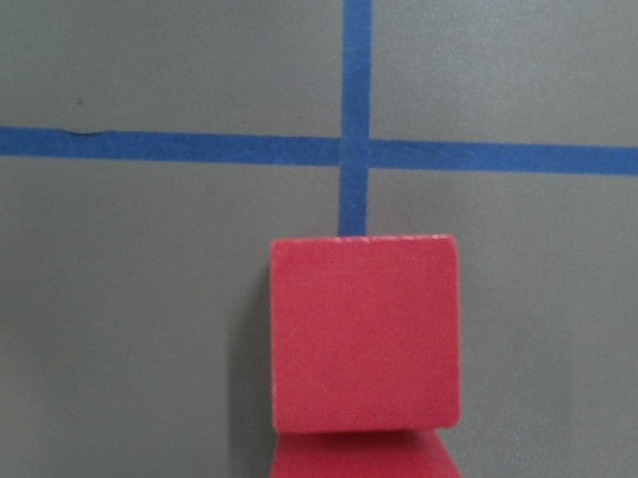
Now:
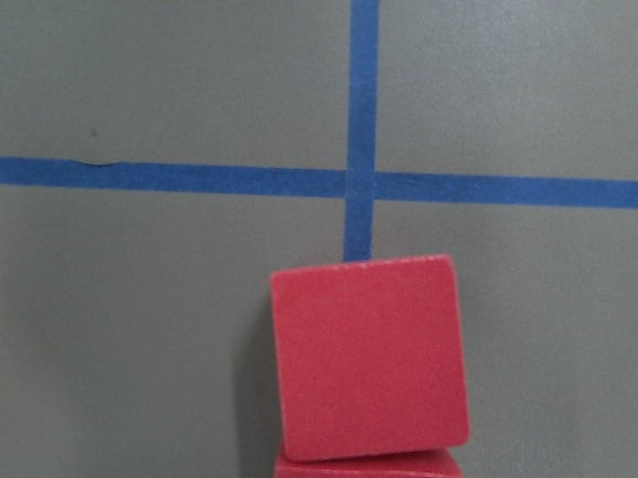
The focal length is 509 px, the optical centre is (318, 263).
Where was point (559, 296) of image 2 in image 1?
[554, 264]
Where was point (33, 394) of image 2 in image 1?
[21, 371]
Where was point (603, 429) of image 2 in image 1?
[598, 396]
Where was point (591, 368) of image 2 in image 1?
[586, 335]
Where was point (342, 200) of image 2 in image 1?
[337, 168]
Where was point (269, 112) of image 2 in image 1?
[261, 78]
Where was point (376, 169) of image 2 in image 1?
[371, 136]
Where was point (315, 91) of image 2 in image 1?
[307, 56]
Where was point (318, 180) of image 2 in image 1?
[311, 148]
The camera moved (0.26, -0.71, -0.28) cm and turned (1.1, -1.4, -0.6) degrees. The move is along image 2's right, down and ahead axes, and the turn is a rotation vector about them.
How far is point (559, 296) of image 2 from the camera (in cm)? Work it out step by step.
Same point in image 1: (554, 264)
Lens distortion: small
With the camera's turn undone = (554, 264) rotated by (-1.1, 1.4, 0.6) degrees = (569, 276)
Disparity in y = 276 - 296 = -20 px
Pixels from centre = 276 - 263 = 13 px
Depth = (focal length × move down - pixels from centre × move ahead) / disparity = (509 × (-0.71) - 13 × (-0.28)) / (-20) = (-361.39 - (-3.64)) / (-20) = -357.75 / (-20) = 17.9 cm
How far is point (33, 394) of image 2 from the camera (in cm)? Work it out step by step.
Same point in image 1: (21, 371)
Lens distortion: small
With the camera's turn undone = (21, 371) rotated by (-1.1, 1.4, 0.6) degrees = (35, 377)
Disparity in y = 377 - 394 = -17 px
Pixels from centre = 377 - 263 = 114 px
Depth = (focal length × move down - pixels from centre × move ahead) / disparity = (509 × (-0.71) - 114 × (-0.28)) / (-17) = (-361.39 - (-31.92)) / (-17) = -329.47 / (-17) = 19.4 cm
